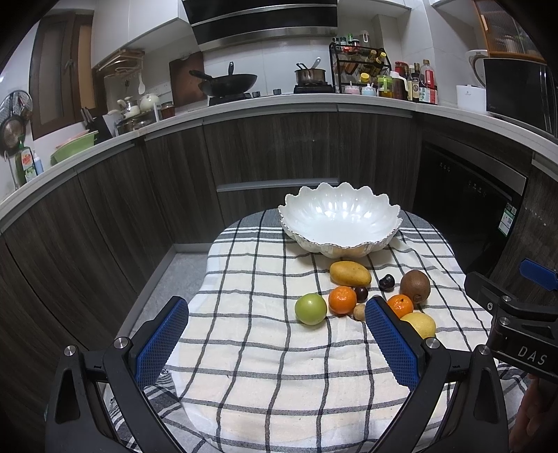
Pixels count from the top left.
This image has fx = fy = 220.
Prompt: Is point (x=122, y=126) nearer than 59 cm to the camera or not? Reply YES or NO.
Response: NO

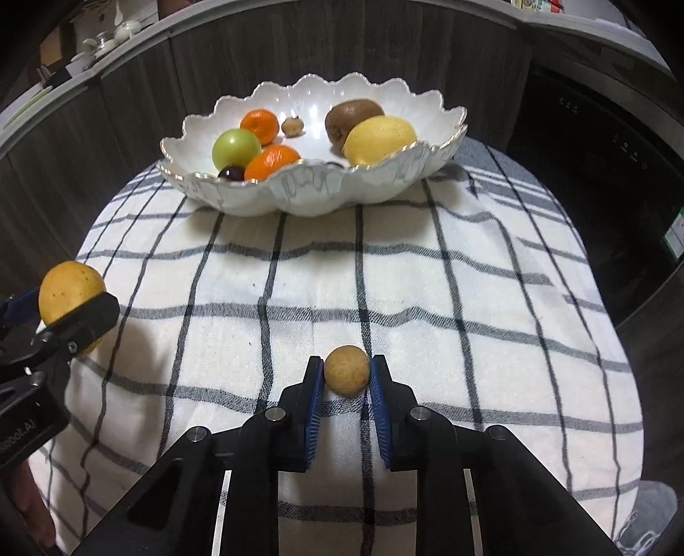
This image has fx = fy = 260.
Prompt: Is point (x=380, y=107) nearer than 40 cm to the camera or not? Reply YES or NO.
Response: YES

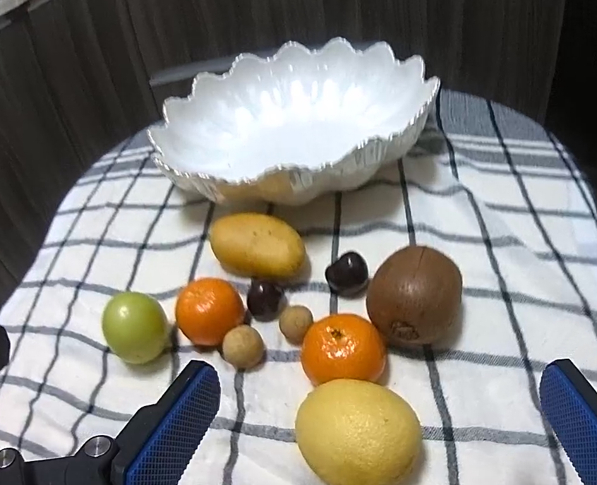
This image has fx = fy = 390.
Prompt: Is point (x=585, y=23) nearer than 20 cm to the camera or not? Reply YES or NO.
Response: NO

